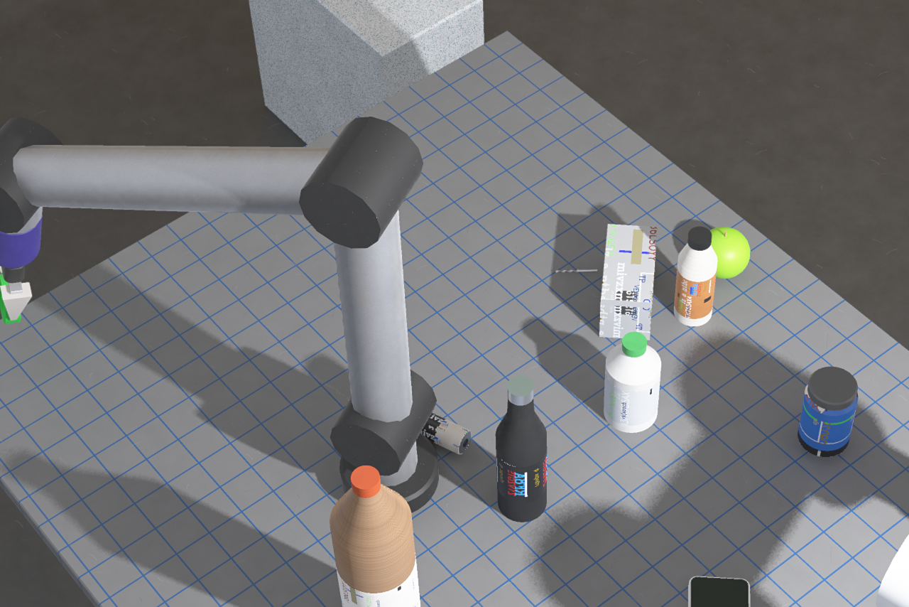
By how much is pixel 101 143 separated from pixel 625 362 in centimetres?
191.2

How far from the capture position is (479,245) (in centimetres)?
256.0

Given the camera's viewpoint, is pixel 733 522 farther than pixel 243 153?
Yes

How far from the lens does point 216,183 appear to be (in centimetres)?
197.0

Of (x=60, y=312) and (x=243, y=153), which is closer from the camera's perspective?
(x=243, y=153)

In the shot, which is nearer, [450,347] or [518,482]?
[518,482]

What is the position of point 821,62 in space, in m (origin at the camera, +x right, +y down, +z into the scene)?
(0.776, -0.510, 3.967)

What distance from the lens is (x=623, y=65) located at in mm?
3983

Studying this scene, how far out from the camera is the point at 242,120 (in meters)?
3.917

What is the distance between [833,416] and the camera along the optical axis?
88.31 inches

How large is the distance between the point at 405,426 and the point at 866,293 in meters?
1.613

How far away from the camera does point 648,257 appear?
2.432 meters

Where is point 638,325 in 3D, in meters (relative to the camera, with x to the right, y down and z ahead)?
(0.237, 0.028, 2.421)

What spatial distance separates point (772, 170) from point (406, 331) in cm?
184.0

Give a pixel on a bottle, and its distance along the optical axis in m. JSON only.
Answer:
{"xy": [632, 384], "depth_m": 2.274}

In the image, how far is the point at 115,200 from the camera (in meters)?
2.063

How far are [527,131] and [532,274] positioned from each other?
0.893 ft

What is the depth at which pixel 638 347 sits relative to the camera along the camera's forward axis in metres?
2.257
